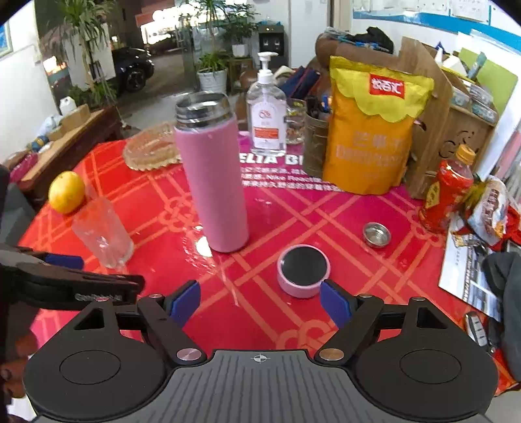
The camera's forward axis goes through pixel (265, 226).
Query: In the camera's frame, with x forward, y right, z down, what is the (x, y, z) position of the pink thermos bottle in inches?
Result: 8.3, -2.0, -3.5
